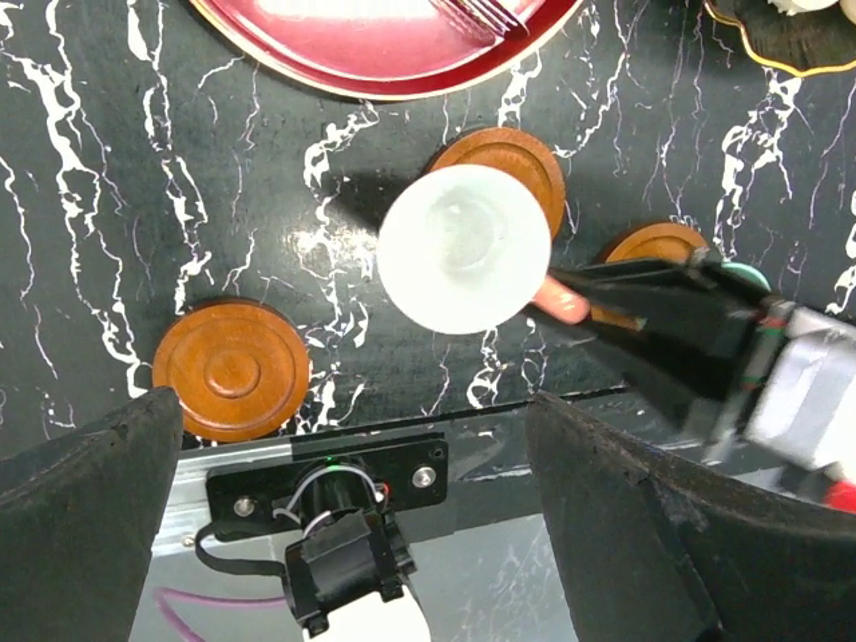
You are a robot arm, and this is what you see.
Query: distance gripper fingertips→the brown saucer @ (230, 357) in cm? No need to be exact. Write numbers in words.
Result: twenty-seven centimetres
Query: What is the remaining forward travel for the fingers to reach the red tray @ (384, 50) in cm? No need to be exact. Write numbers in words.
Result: twenty-eight centimetres
